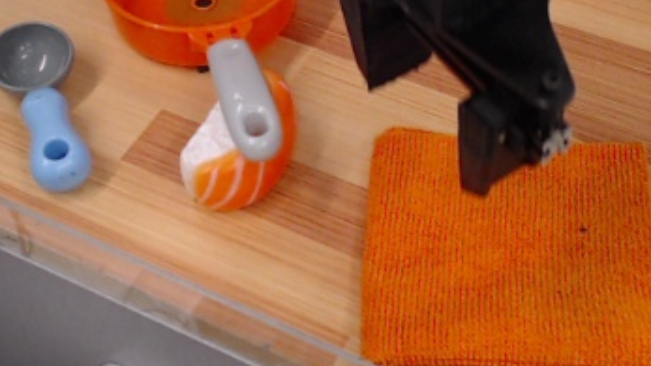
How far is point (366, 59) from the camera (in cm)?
38.0
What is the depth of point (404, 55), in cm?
38.7
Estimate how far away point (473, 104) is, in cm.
32.3
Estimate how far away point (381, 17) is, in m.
0.365
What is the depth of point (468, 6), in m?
0.313
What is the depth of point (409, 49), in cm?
38.6
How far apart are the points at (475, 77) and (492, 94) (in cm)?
1.1
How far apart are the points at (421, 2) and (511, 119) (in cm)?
4.1
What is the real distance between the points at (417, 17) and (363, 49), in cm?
5.7
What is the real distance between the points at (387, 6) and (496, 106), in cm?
6.2
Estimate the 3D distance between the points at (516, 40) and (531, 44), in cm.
0.4
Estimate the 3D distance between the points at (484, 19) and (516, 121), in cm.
2.9
